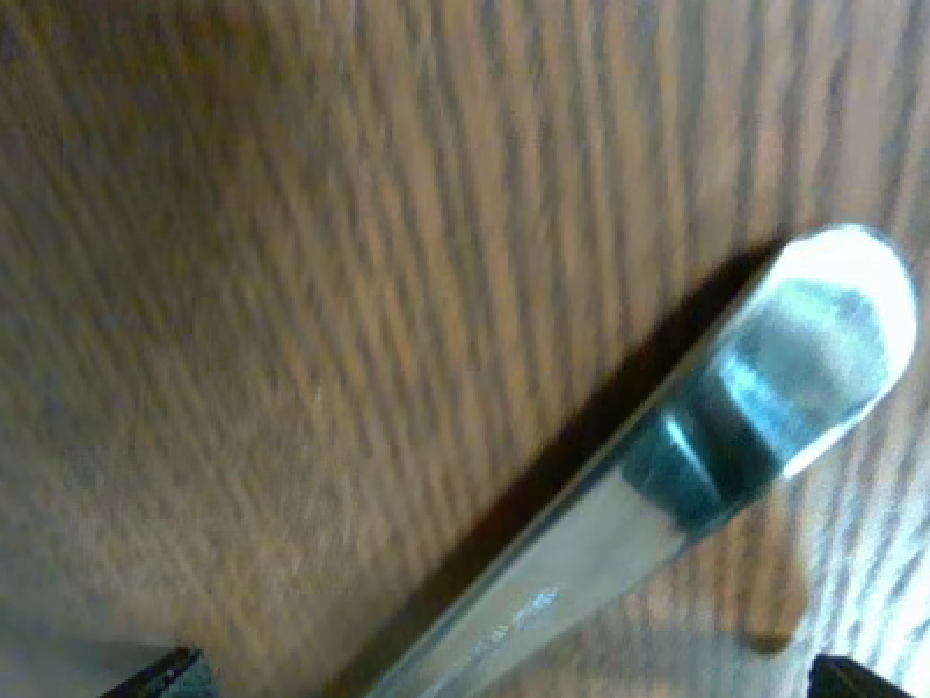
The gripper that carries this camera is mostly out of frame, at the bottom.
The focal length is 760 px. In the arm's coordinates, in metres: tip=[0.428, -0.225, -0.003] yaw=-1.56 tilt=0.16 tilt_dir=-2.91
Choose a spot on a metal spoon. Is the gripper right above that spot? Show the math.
Metal spoon: pixel (794, 367)
Spot straight below the gripper: (499, 679)
Error right in the image ≈ 0.027 m
Error up in the image ≈ 0.046 m
Image right, in the arm's axes = (cos(yaw), sin(yaw)) = (cos(-1.56), sin(-1.56)) = (0.011, -1.000)
Image up, in the arm's axes = (-sin(yaw), cos(yaw)) = (1.000, 0.011)
Move = error right * image right + error up * image up = 0.027 * (0.011, -1.000) + 0.046 * (1.000, 0.011) = (0.046, -0.026) m
New position = tip + move = (0.428, -0.225) + (0.046, -0.026) = (0.474, -0.251) m
Length of the move = sqrt(0.046^2 + (-0.026)^2) = 0.053 m
Lined up (within 0.02 m)? 0.053 >= 0.02, so no
